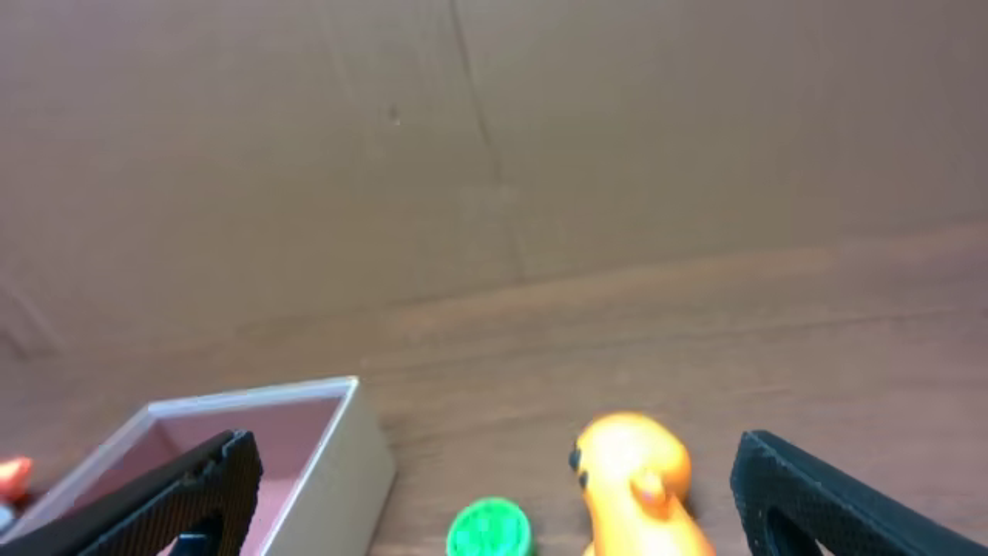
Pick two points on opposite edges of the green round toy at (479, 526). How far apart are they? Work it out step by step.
Real size ≈ 4.9 cm
Edges: (451, 526), (528, 526)
Size in pixels = 528 - 451 = 77 px
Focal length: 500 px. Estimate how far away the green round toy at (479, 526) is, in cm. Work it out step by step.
Depth = focal length · real size / size in pixels = 500 · 4.9 / 77 = 31.8 cm
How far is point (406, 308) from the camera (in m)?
0.683
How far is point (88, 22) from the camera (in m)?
0.593
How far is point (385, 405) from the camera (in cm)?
48.8
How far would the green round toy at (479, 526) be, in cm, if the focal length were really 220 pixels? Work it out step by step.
Depth = focal length · real size / size in pixels = 220 · 4.9 / 77 = 14.0 cm
